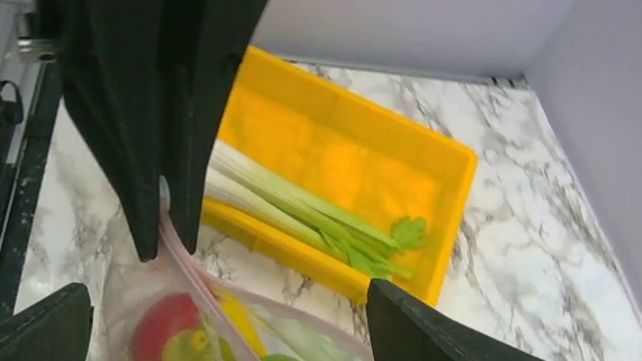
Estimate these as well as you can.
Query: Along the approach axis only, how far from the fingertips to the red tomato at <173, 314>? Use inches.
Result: 1.2 in
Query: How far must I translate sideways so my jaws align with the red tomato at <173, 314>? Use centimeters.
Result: Left by 2.5 cm
